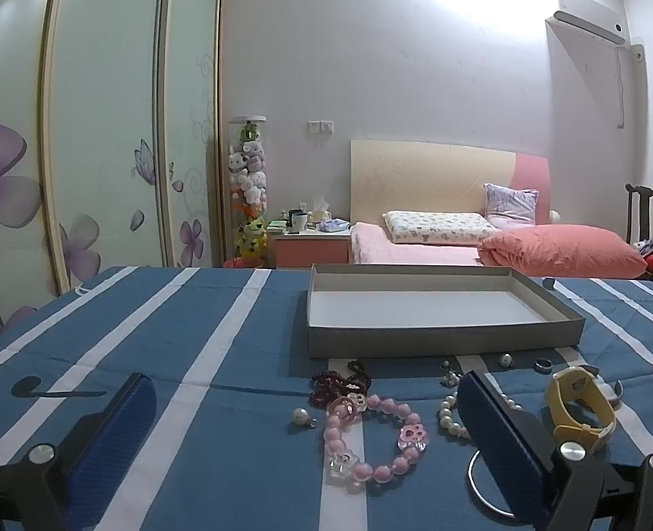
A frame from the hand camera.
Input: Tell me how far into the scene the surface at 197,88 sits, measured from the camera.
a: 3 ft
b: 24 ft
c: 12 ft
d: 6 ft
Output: d
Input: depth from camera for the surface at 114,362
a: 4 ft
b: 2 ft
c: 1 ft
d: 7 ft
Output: c
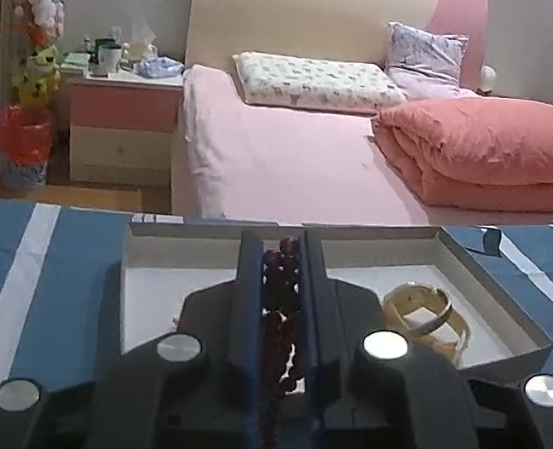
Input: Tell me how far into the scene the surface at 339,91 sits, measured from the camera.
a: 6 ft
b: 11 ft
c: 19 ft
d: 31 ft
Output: a
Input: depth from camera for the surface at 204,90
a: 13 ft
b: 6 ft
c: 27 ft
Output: b
